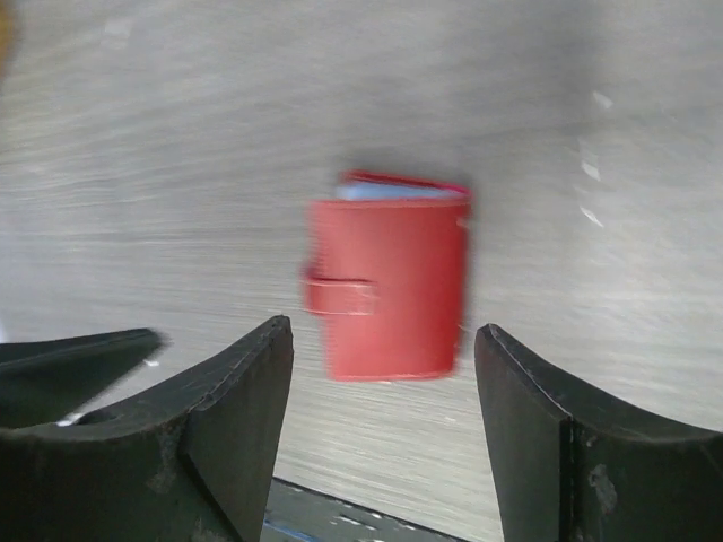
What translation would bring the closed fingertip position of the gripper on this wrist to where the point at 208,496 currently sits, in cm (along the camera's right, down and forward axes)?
(-3.2, 2.0, -6.8)

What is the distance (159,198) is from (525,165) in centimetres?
27.8

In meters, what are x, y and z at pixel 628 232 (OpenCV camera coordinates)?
(0.121, -0.018, 0.213)

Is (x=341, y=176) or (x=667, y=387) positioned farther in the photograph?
(x=341, y=176)

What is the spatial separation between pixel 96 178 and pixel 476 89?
0.33 meters

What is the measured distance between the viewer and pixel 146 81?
1.123 ft

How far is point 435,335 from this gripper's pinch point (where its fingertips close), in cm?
12.1

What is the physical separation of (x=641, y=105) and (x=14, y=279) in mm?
646

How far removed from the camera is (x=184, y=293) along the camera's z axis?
0.41 meters

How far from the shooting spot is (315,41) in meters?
0.26

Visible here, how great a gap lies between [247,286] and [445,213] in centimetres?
18.2

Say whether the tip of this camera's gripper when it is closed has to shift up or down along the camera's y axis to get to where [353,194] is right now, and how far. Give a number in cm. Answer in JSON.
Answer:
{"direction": "up", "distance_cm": 5.9}

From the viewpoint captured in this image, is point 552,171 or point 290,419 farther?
point 290,419

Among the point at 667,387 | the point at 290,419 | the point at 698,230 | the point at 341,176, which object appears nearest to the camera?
the point at 698,230

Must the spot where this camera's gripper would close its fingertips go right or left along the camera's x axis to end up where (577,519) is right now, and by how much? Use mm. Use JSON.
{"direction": "right", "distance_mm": 24}

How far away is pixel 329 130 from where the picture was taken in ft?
0.91

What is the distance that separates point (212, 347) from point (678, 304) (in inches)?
13.54

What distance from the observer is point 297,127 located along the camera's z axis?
28.9 cm

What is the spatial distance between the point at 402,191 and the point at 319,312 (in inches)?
3.08

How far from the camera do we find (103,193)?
0.42m

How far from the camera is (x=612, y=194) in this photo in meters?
0.21

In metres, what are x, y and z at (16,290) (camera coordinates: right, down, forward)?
(-0.401, 0.023, 0.590)

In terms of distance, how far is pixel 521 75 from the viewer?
0.700ft

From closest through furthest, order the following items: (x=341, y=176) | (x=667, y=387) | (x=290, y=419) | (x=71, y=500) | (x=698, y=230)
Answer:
(x=71, y=500) → (x=698, y=230) → (x=667, y=387) → (x=341, y=176) → (x=290, y=419)

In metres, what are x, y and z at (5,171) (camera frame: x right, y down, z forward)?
(-0.345, -0.097, 0.493)

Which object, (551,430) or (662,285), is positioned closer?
(551,430)

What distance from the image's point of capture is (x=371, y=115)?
0.26 m
